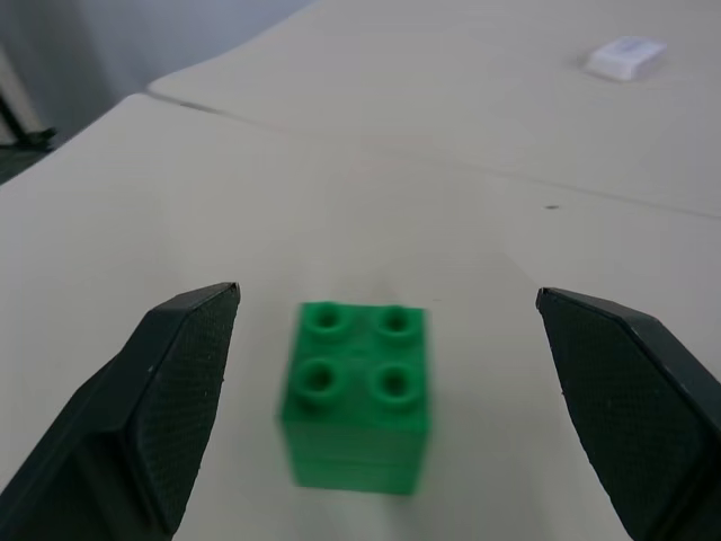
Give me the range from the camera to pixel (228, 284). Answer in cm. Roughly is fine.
10

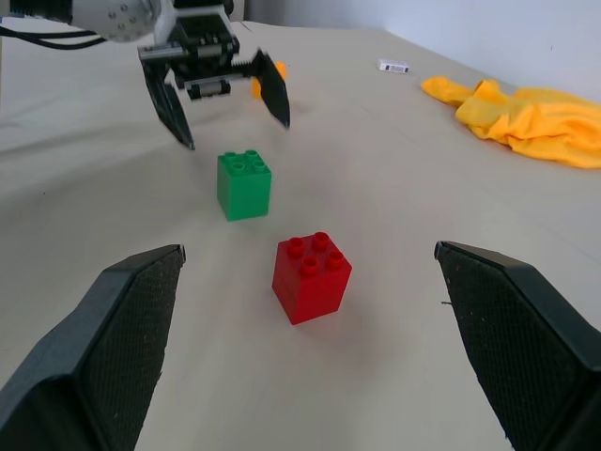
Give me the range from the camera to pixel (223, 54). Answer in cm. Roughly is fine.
31

